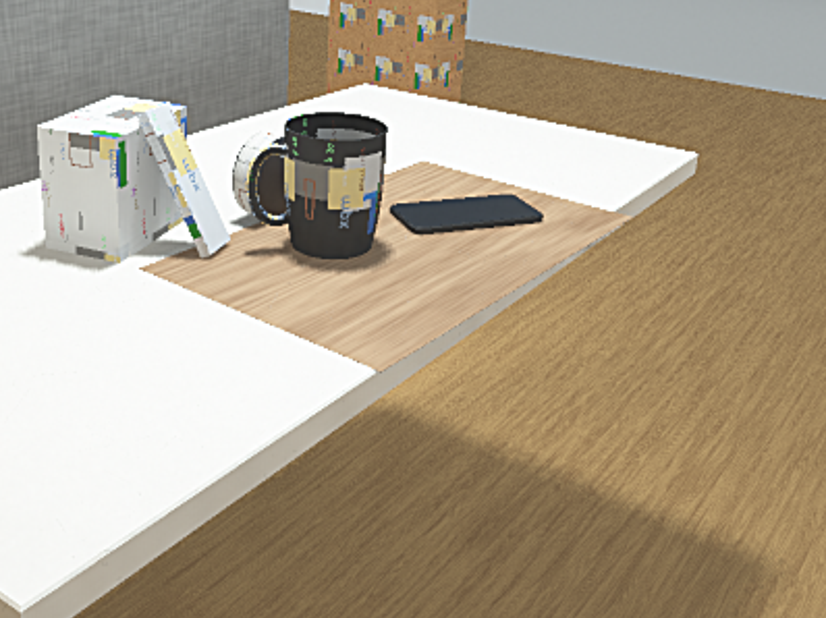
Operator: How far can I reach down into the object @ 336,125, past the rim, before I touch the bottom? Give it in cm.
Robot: 11 centimeters.
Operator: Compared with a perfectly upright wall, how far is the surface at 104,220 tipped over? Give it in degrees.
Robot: 0°.
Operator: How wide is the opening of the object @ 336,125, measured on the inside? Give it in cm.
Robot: 9 centimeters.
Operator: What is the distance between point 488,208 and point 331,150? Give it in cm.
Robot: 24 centimeters.
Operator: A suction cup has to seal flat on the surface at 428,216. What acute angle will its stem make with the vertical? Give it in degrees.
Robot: 1°.
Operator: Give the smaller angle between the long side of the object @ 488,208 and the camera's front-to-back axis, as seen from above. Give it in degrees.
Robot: 64°.
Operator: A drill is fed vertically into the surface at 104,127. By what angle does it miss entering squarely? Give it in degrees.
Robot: 2°.
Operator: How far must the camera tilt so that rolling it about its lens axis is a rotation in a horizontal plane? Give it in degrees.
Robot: 64°.
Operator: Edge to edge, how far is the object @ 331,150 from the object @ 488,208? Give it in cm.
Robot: 5 centimeters.
